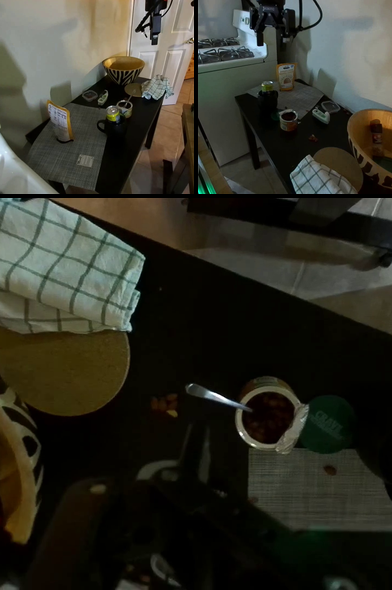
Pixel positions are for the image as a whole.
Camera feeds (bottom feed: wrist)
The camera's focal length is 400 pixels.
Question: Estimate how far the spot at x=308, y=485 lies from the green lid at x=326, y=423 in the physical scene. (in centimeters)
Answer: Close to 10.1 centimeters.

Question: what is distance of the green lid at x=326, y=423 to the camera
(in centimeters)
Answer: It's 54.7 centimeters away.

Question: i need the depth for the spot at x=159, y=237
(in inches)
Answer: The camera is 47.5 inches from the spot at x=159, y=237.

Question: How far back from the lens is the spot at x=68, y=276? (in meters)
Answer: Roughly 0.499 meters from the viewpoint.

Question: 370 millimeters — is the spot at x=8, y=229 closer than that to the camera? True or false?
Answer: false

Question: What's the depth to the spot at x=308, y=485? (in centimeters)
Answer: Around 57.9 centimeters.

